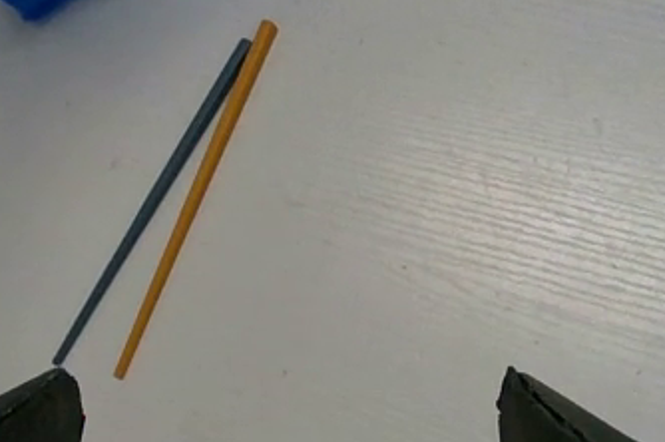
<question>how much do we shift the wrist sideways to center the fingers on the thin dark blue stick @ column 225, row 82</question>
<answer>left: 1.7 in</answer>
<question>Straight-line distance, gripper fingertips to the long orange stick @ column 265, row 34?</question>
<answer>10.7 in</answer>
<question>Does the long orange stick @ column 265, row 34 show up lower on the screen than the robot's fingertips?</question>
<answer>no</answer>
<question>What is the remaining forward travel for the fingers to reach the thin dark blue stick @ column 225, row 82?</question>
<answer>9.6 in</answer>
